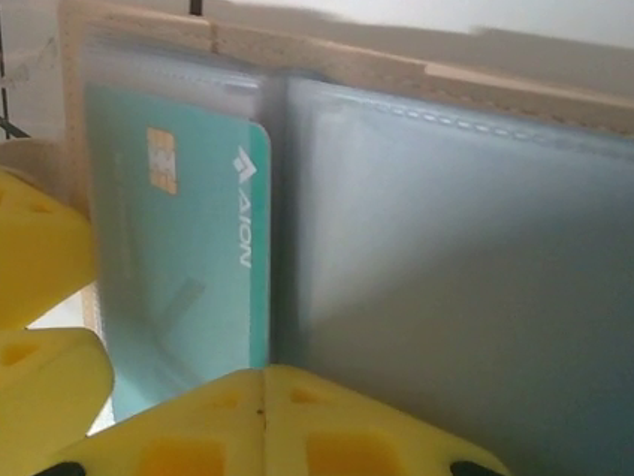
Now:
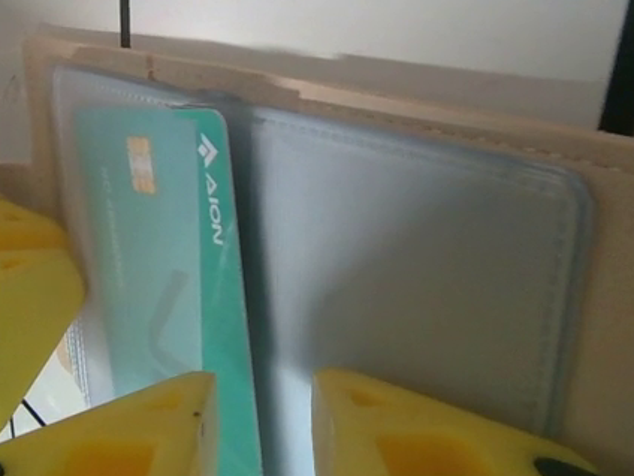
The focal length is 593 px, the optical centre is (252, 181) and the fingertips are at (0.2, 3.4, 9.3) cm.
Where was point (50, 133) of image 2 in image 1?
[81, 110]
